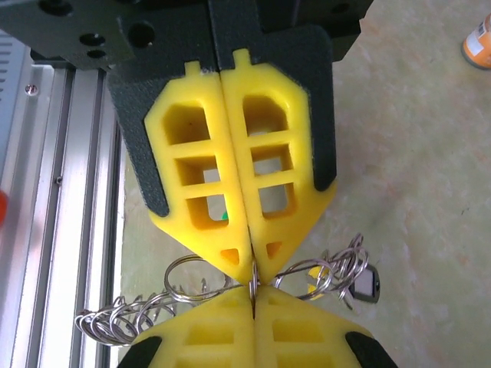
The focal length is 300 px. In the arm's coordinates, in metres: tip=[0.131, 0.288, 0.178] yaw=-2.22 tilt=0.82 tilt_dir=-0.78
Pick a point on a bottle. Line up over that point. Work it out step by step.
Bottle: pixel (476, 46)
Going straight down, the gripper lands at: (225, 302)
Error right in the picture ≈ 0.297 m
Error up in the picture ≈ 0.279 m
Picture right, in the arm's axes = (cos(yaw), sin(yaw)) = (cos(-2.22), sin(-2.22)) = (-0.605, -0.797)
Picture up, in the arm's axes = (-sin(yaw), cos(yaw)) = (0.797, -0.605)
Move = error right × picture right + error up × picture up = 0.297 × (-0.605, -0.797) + 0.279 × (0.797, -0.605) = (0.043, -0.406) m
Target = tip + move = (0.131, 0.288) + (0.043, -0.406) = (0.174, -0.118) m
Length of the move = √(0.043² + (-0.406)²) = 0.408 m
Lined up to begin with (within 0.02 m)? 0.408 ≥ 0.02, so no
